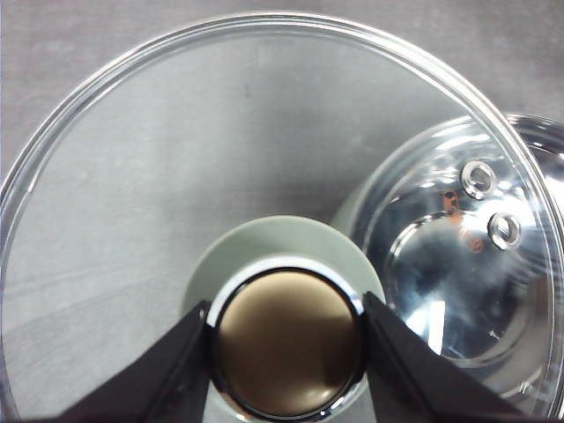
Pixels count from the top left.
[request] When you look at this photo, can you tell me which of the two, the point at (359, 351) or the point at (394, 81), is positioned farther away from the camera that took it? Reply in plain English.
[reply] The point at (394, 81).
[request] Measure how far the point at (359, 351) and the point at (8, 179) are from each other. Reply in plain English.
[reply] Close to 14.5 centimeters.
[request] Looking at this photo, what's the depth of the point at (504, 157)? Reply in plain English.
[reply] 17.5 centimeters or so.
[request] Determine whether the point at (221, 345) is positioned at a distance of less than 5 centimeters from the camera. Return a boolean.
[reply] False
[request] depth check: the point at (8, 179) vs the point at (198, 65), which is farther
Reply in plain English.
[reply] That's the point at (198, 65).
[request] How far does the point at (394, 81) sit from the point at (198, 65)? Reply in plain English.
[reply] About 22.0 centimeters apart.
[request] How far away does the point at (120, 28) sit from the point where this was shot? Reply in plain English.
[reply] Its depth is about 46.1 centimeters.
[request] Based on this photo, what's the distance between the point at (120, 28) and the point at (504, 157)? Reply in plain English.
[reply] roughly 44.8 centimeters
